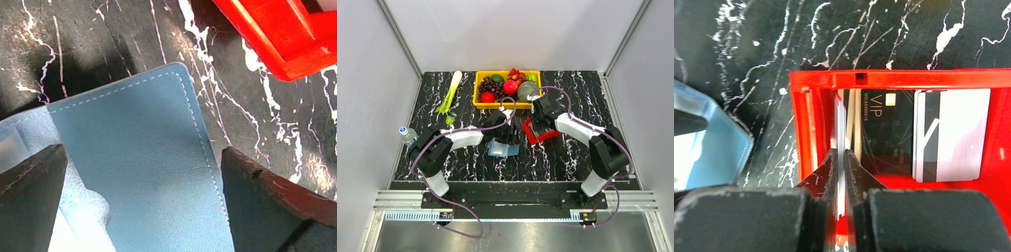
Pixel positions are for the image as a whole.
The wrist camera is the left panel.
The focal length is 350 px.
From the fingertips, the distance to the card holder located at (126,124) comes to 0.6in.
